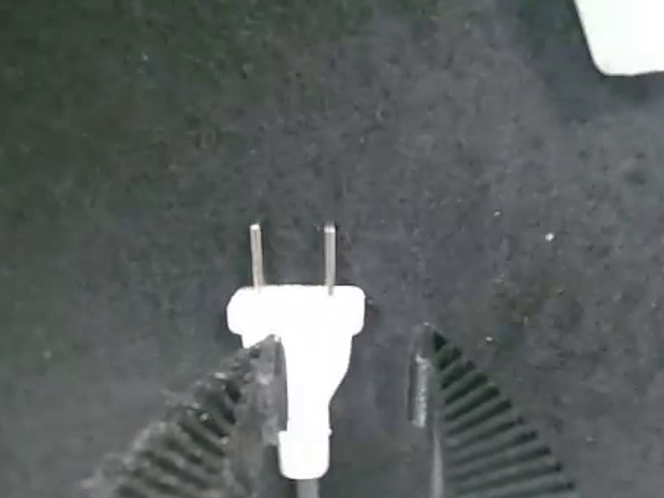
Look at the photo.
**Distance of the bench at pixel x=59, y=103 from the lens, in mm? Return JSON.**
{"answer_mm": 111}

**Distance of the white plug at pixel x=295, y=344 from the lens, in mm? Return JSON.**
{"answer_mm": 116}

**Distance of the prongs at pixel x=330, y=258 from the lens, in mm? Return JSON.**
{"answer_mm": 124}

**Distance of point x=368, y=106 from the lens, in mm? Return JSON.**
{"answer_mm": 118}

**Distance of point x=411, y=270 from the lens, in mm? Return JSON.**
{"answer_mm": 127}

